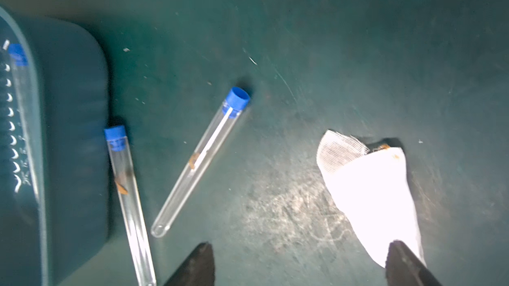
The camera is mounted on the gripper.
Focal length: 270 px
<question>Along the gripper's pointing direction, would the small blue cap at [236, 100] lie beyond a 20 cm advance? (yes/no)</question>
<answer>no</answer>
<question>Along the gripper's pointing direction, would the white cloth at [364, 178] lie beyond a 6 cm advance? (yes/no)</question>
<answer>yes</answer>
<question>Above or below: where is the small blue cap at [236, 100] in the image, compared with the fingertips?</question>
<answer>above</answer>
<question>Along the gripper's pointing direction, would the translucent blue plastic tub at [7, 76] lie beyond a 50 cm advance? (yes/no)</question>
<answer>no</answer>
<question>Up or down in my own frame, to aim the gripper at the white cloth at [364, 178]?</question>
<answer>down</answer>
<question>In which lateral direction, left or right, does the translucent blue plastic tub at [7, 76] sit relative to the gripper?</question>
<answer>left</answer>
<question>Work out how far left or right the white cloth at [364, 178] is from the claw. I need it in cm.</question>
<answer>4.1 cm to the right</answer>
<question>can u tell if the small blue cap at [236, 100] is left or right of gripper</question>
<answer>left</answer>
